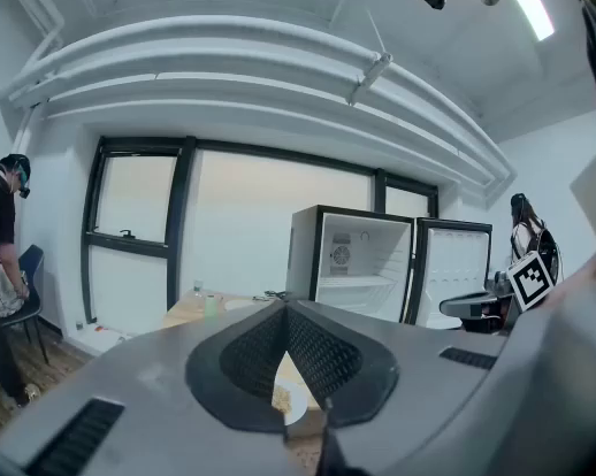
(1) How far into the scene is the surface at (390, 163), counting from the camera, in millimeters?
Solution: It's about 1375 millimeters away.
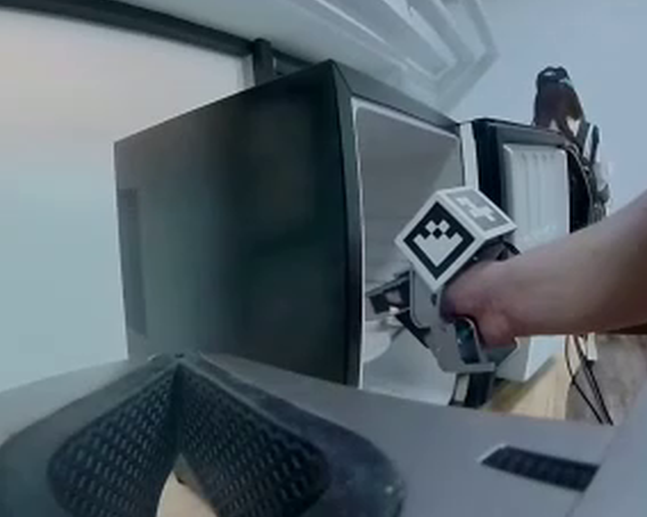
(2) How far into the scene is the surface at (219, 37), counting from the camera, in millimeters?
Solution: It's about 1120 millimeters away.
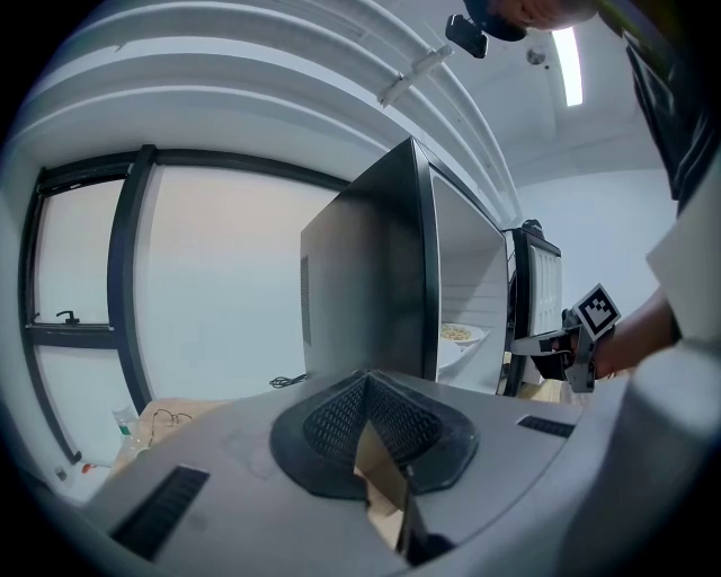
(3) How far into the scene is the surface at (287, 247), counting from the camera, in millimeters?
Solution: It's about 842 millimeters away.
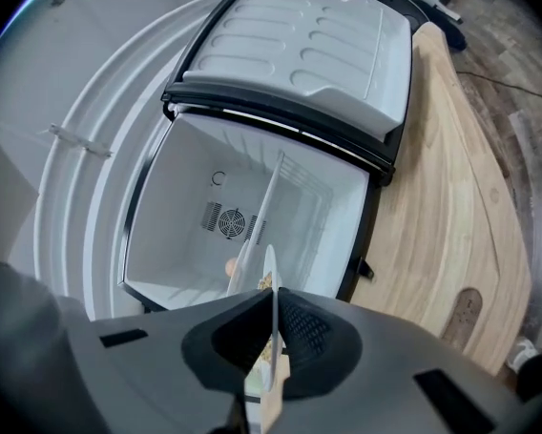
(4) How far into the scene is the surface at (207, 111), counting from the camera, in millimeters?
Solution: It's about 244 millimeters away.
